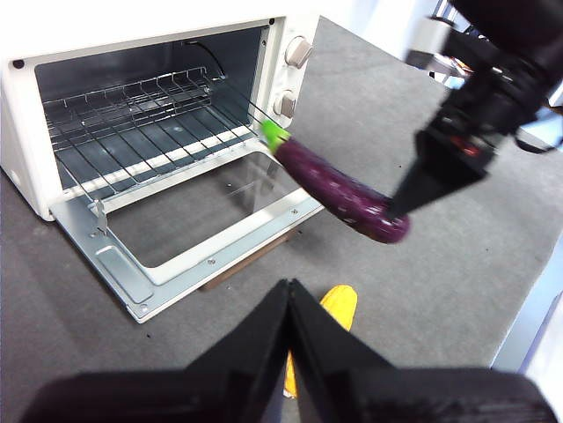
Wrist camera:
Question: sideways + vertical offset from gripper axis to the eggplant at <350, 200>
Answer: Right 6 cm, down 5 cm

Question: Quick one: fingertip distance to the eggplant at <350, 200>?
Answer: About 25 cm

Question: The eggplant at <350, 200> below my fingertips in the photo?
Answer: No

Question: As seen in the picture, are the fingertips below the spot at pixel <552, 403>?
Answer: No

